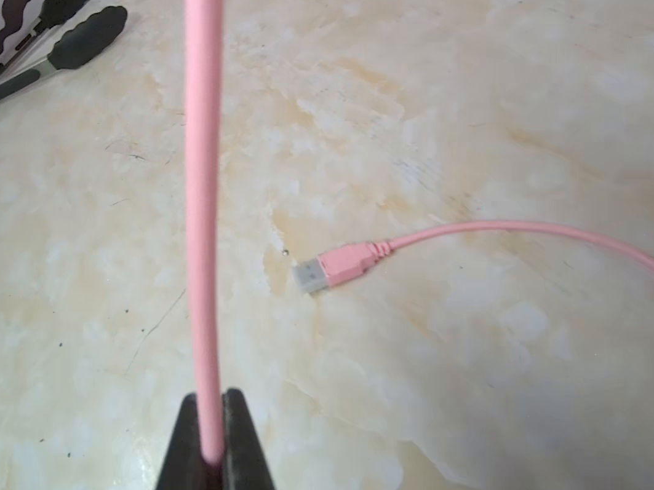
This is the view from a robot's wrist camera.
Work out how far the plug at pixel (333,267) is from the camera's viewpoint. Measure in meters. No need to be exact.
=> 0.23
how much deeper in the frame is the spot at pixel (592,78) than the spot at pixel (71,480)
Measure in meters. No need to be exact.
=> 0.05
At what distance from the camera does the spot at pixel (507,92) appear in meters? No need to be exact.
=> 0.26
In this picture, how far from the camera is the spot at pixel (314,357) in meters? No need to be exact.
=> 0.22
Determine whether the spot at pixel (366,471) is positioned at a distance of less than 0.3 metres from the camera. True or false?
=> True
The spot at pixel (351,292) is how far from the camera in meters? No need to be exact.
=> 0.23
Depth of the spot at pixel (185,305) from the viewer in meters? No need to be exact.
=> 0.24
